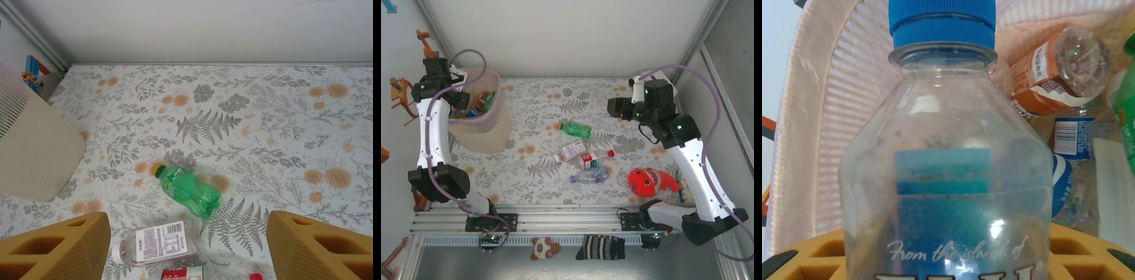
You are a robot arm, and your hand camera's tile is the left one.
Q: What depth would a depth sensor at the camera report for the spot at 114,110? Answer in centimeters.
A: 65.8
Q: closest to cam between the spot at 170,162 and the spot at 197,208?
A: spot at 197,208
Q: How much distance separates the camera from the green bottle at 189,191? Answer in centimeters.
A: 41.9
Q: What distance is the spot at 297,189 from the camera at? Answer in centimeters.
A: 41.9
